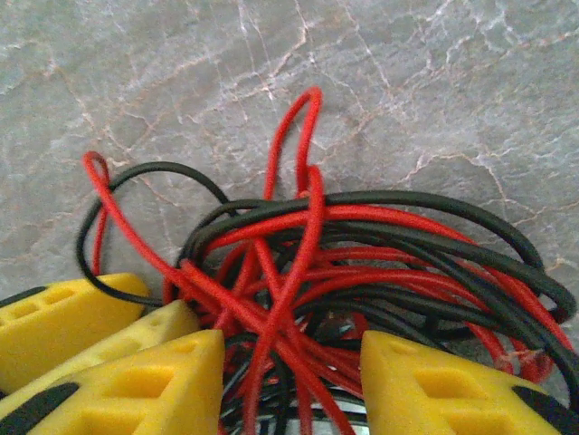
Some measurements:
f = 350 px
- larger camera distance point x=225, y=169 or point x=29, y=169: point x=29, y=169
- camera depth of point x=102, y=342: 10.7 centimeters
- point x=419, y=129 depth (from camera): 10.4 centimeters
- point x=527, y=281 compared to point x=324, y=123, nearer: point x=527, y=281
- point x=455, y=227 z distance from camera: 10.1 centimeters
